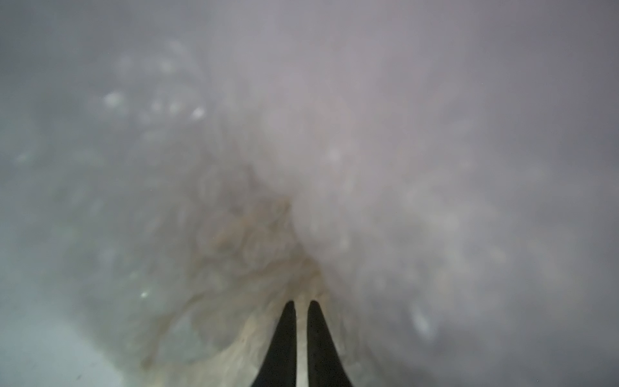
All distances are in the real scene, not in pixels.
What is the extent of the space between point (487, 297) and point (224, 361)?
15.2 cm

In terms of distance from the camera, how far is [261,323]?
89 mm

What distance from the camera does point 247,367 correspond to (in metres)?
0.098

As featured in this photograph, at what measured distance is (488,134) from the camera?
0.104 meters

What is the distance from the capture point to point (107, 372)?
0.090m

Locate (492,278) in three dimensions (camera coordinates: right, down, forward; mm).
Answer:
(110, 49, 128)

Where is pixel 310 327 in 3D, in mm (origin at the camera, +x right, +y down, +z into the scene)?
(2, 48, 81)

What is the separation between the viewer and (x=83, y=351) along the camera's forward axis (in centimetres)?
8.4

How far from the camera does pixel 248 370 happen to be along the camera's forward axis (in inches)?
3.88

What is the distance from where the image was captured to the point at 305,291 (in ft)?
0.300

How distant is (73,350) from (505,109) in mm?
205

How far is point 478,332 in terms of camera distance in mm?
138

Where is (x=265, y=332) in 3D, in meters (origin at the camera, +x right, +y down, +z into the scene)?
(-0.017, 0.056, 0.090)

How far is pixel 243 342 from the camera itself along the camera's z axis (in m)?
0.091

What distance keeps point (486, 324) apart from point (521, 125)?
0.373 feet
